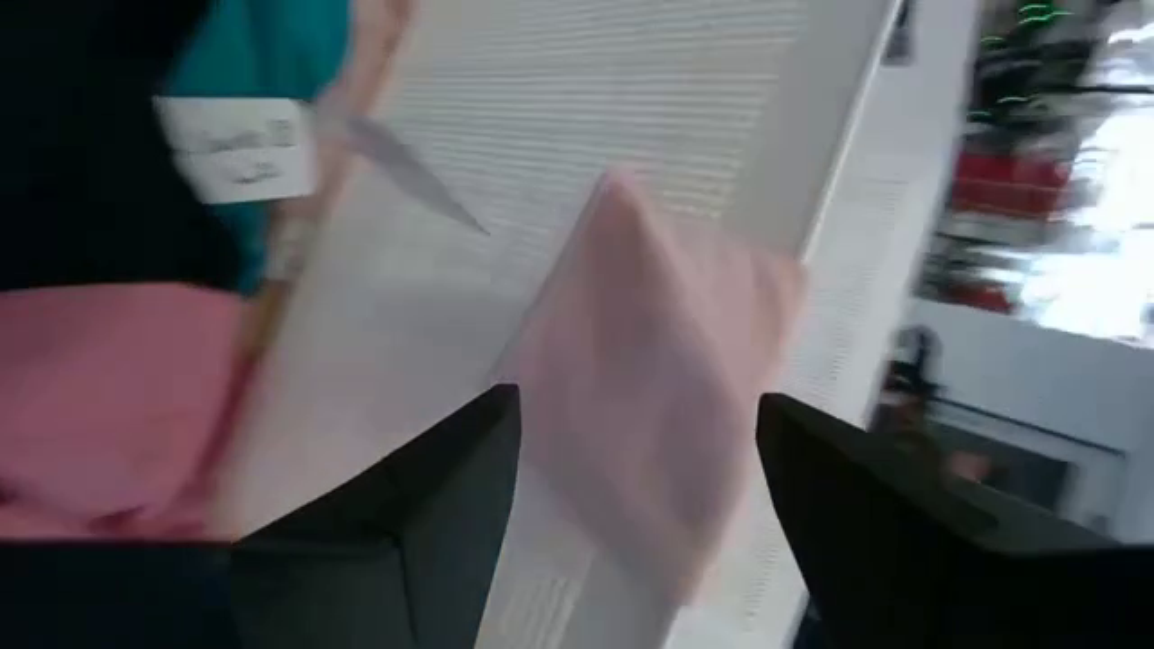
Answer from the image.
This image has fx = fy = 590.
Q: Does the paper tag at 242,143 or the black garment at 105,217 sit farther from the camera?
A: It would be the paper tag.
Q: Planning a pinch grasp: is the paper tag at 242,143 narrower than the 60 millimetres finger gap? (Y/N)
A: Y
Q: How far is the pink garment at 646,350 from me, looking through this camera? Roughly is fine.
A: About 0.15 metres.
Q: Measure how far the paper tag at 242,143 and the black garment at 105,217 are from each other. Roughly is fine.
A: Estimated: 0.05 metres.
